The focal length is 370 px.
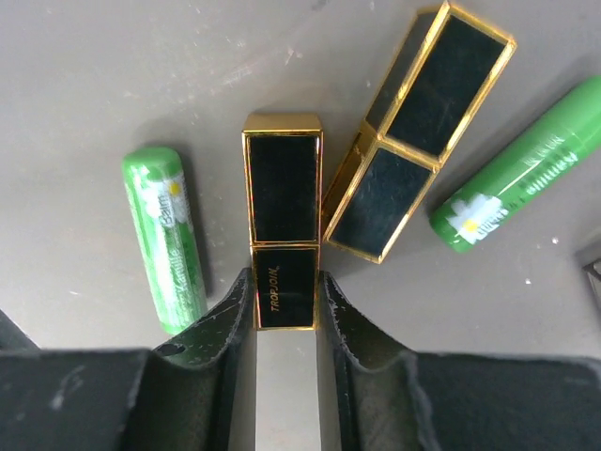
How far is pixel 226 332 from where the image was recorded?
0.086 metres

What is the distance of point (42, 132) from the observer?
12.1 cm

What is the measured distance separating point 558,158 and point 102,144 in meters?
0.150

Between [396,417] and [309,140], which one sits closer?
[396,417]

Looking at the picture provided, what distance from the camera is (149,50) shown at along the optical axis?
0.111 metres

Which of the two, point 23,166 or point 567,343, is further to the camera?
point 567,343

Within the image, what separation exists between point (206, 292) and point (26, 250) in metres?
0.070

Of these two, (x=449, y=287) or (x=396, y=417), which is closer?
(x=396, y=417)

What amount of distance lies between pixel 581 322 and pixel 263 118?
0.582 feet

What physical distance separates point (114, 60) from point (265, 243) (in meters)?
0.073

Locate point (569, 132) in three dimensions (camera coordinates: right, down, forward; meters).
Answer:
(0.085, -0.030, 0.115)

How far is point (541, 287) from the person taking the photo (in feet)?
0.535

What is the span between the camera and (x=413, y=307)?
0.164m

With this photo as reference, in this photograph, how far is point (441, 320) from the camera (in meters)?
0.169

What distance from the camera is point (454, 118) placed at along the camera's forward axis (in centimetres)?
10.3

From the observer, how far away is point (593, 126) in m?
0.112

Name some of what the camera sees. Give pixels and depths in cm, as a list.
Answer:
- black-and-gold case [283, 216]: 11.4 cm

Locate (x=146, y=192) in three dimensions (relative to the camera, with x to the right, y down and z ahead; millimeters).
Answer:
(-47, -11, 113)
